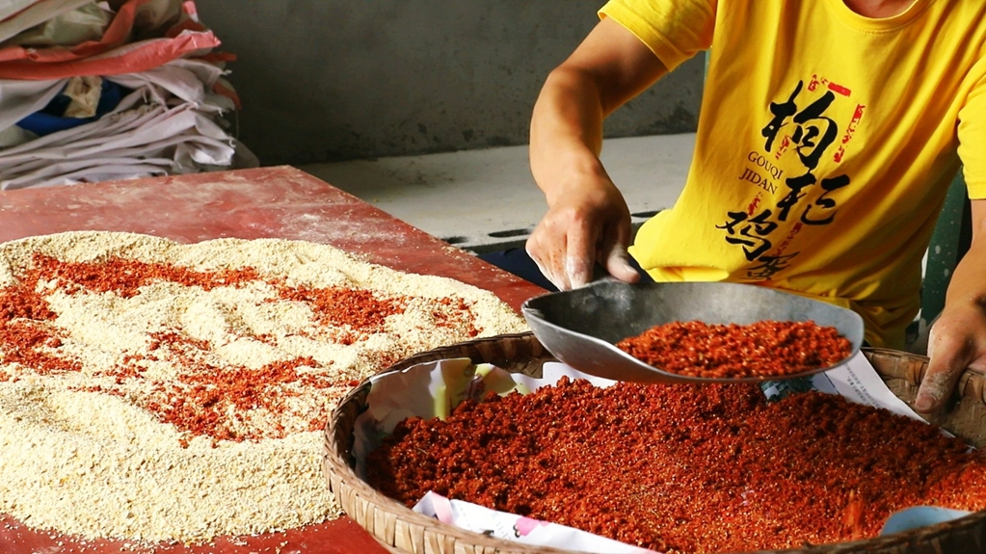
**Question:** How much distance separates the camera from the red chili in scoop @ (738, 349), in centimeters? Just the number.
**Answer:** 134.3

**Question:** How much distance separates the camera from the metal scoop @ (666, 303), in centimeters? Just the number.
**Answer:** 145.0

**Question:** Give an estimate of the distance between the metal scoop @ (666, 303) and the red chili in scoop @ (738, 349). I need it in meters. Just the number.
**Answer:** 0.126

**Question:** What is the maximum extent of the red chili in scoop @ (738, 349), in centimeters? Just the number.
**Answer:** 20.9

